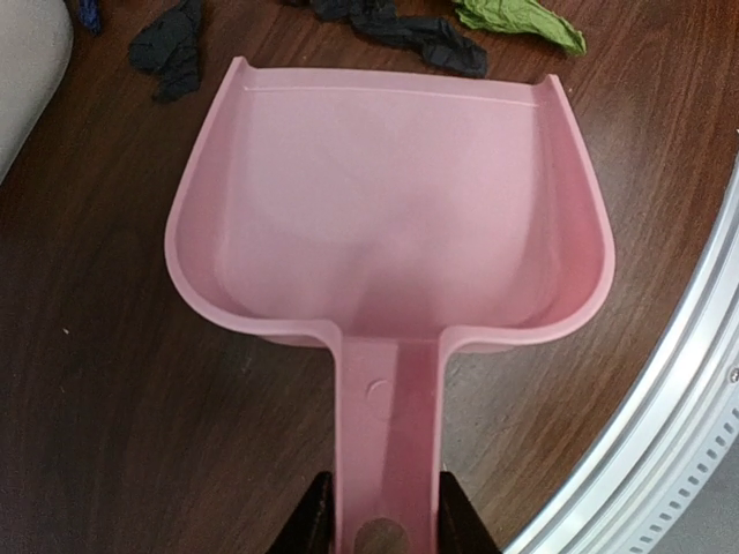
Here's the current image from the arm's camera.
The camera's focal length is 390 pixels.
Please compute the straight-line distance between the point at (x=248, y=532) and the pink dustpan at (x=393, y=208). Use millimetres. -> Around 198 millimetres, point to point.
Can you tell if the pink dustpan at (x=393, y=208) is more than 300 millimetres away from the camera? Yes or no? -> No
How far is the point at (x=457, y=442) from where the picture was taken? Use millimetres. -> Maybe 181 millimetres.
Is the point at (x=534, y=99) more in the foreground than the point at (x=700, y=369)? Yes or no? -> Yes
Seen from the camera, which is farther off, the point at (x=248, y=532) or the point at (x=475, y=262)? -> The point at (x=248, y=532) is further.
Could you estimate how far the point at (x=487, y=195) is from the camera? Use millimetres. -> That's 147 millimetres.
